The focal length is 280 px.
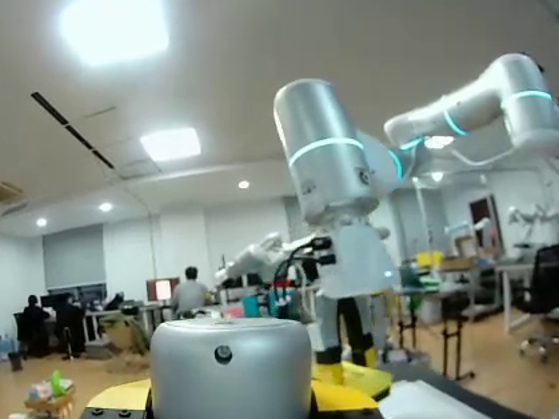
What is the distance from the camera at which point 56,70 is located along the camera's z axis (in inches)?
55.36

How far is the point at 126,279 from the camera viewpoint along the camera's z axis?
429.3 cm

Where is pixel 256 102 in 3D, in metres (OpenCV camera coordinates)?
(-0.192, -1.073, 2.665)

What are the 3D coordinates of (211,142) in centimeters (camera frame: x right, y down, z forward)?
(-78.1, -82.3, 325.2)

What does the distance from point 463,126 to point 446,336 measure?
1.634 m

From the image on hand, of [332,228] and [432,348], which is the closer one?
[332,228]

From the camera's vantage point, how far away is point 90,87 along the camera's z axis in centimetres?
175.4

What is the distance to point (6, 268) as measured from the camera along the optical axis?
10.286ft

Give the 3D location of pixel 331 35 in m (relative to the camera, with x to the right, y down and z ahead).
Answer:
(0.446, -1.370, 1.882)

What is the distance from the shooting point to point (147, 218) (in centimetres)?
465.3

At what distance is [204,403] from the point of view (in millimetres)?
57

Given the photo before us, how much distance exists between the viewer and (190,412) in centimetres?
5.7

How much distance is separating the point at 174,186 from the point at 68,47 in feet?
9.471

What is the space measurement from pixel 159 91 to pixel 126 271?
3.464 meters

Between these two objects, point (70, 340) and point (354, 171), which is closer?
point (354, 171)

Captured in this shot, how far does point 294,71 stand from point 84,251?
181.87 inches

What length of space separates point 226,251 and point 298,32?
3682 mm

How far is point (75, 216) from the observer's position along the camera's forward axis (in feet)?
13.149

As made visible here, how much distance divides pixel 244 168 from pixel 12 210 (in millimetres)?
3826

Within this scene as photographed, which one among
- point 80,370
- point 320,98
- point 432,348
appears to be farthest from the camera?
point 80,370

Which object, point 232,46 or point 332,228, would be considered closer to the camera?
point 332,228

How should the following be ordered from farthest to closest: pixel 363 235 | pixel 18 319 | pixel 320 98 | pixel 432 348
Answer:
pixel 18 319 → pixel 432 348 → pixel 320 98 → pixel 363 235

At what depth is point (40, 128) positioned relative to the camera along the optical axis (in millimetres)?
1892
